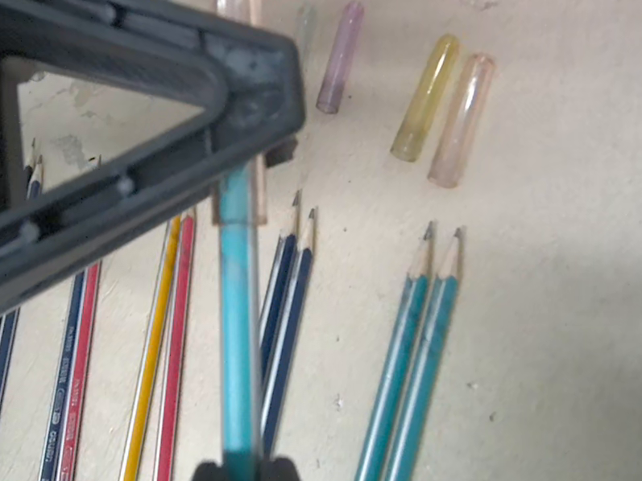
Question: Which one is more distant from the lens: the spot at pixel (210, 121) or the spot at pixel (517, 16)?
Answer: The spot at pixel (517, 16)

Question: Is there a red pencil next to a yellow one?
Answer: Yes

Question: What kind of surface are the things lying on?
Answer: They are lying on a pale, off-white surface with some marks and scuffs.

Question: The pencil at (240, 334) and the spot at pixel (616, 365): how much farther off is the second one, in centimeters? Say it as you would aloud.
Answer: Six centimetres

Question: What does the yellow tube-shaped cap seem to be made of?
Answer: Clear plastic

